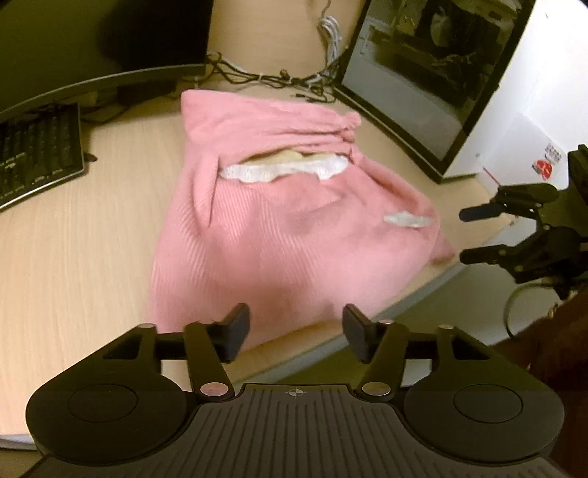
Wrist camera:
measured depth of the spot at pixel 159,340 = 3.4 in
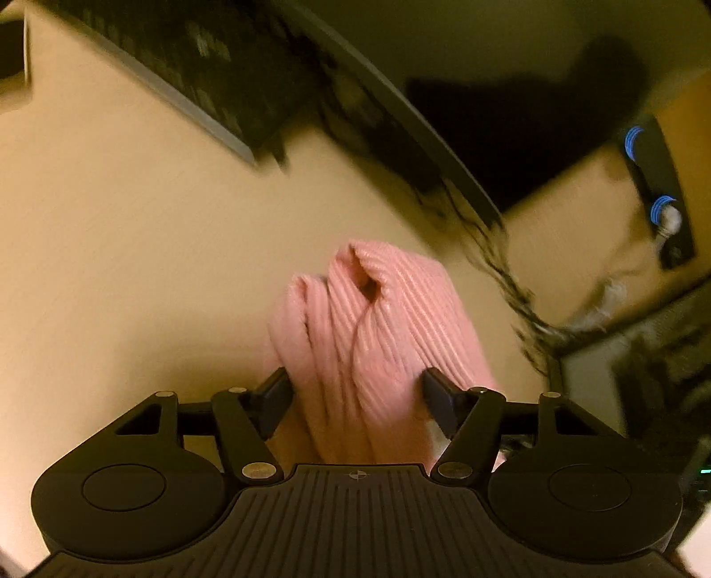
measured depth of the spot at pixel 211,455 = 5.5 in
